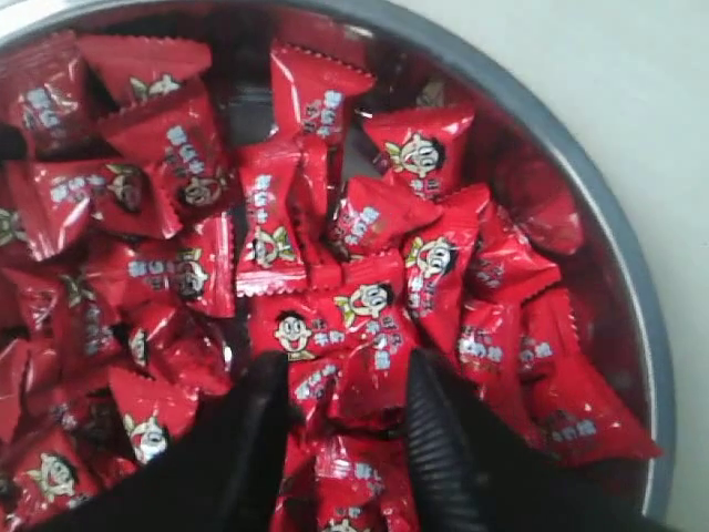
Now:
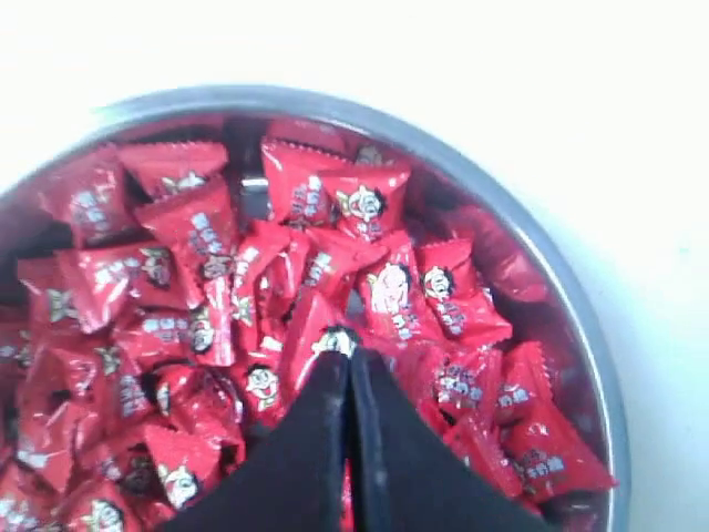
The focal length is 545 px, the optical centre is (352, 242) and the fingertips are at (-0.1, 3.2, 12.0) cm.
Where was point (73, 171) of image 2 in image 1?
[23, 63]
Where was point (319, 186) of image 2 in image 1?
[336, 104]
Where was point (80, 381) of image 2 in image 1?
[37, 312]
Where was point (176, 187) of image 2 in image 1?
[147, 92]
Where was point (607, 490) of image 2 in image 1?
[647, 459]
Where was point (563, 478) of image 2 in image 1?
[595, 443]
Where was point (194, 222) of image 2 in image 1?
[170, 136]
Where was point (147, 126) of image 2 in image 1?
[115, 12]
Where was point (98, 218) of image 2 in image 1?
[53, 124]
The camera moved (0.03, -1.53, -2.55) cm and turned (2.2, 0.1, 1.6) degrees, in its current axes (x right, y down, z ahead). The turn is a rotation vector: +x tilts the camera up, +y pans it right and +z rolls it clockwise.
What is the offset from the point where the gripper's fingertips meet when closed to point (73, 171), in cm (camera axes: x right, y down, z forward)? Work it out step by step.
In image 1: (23, 63)
Lens distortion: small
Without the rotation = (23, 63) rotated by (-2.2, -0.1, -1.6) degrees = (21, 95)
Parallax in y = 95 − 171 = -76 px
Pixels from centre = 95 − 242 = -147 px
Depth = (focal length × move down − pixels from centre × move ahead) / parallax = (545 × (-1.53) − (-147) × (-2.55)) / (-76) = (-833.85 − 374.85) / (-76) = -1208.7 / (-76) = 15.9 cm
Right of the camera = (x − centre x) × depth / focal length = (73 − 352) × 15.9 / 545 = -8.1 cm
Down from the camera = (y − centre y) × depth / focal length = (171 − 242) × 15.9 / 545 = -2.1 cm
From the fingertips = (right, down, depth) − fingertips = (-8.1, -2.1, 15.9) − (-0.1, 3.2, 12.0) = (-8.0, -5.3, 3.9) cm
If I closed now, would that point be between the fingertips? no
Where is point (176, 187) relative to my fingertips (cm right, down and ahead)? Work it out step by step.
In image 1: (147, 92)
Lens distortion: small
Without the rotation = (147, 92) rotated by (-2.2, -0.1, -1.6) degrees = (144, 120)
Parallax in y = 120 − 187 = -67 px
Pixels from centre = 120 − 242 = -122 px
Depth = (focal length × move down − pixels from centre × move ahead) / parallax = (545 × (-1.53) − (-122) × (-2.55)) / (-67) = (-833.85 − 311.1) / (-67) = -1144.95 / (-67) = 17.1 cm
Right of the camera = (x − centre x) × depth / focal length = (176 − 352) × 17.1 / 545 = -5.5 cm
Down from the camera = (y − centre y) × depth / focal length = (187 − 242) × 17.1 / 545 = -1.7 cm
From the fingertips = (right, down, depth) − fingertips = (-5.5, -1.7, 17.1) − (-0.1, 3.2, 12.0) = (-5.4, -4.9, 5.1) cm
If I closed now, would that point be between the fingertips? no
